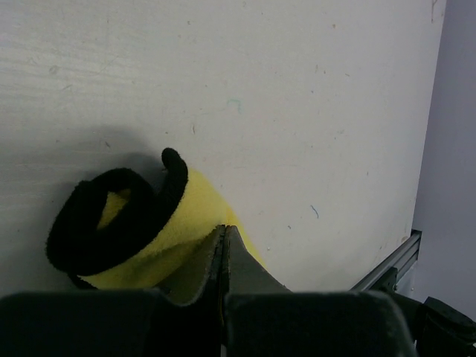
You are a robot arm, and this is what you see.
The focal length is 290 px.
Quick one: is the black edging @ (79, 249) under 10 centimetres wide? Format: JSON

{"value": true}

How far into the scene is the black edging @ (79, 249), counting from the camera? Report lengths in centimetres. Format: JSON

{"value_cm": 10.8}

